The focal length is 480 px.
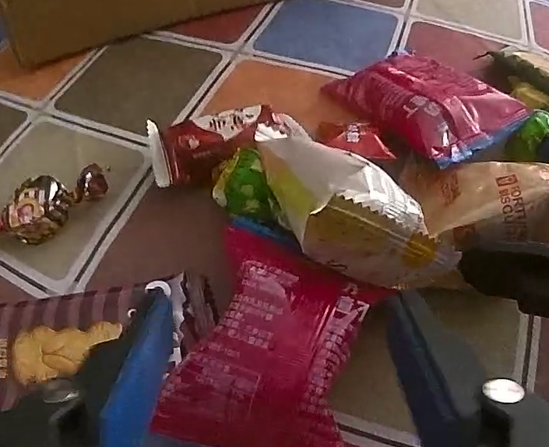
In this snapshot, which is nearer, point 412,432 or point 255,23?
point 412,432

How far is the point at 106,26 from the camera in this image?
22.9cm

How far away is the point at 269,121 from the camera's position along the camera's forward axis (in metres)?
0.174

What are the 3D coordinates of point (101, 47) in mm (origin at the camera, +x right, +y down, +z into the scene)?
(-96, -96, 240)

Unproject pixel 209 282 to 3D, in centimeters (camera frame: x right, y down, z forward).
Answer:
(-2.1, 2.0, 15.8)

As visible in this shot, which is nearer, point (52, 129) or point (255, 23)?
point (52, 129)

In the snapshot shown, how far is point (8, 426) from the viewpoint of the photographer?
6.6 centimetres

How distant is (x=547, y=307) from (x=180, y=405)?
9.5 cm

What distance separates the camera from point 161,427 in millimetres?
117

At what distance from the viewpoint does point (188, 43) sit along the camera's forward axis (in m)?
0.240

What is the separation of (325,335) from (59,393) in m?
0.066

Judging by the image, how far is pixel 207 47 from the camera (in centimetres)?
23.6

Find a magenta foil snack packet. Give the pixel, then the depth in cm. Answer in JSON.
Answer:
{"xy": [265, 368], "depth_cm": 11.3}

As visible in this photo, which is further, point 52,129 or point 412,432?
point 52,129

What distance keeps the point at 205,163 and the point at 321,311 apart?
7.6 centimetres

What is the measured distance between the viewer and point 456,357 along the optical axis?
8.8 cm

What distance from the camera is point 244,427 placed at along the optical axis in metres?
0.113

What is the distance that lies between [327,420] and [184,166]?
0.332ft
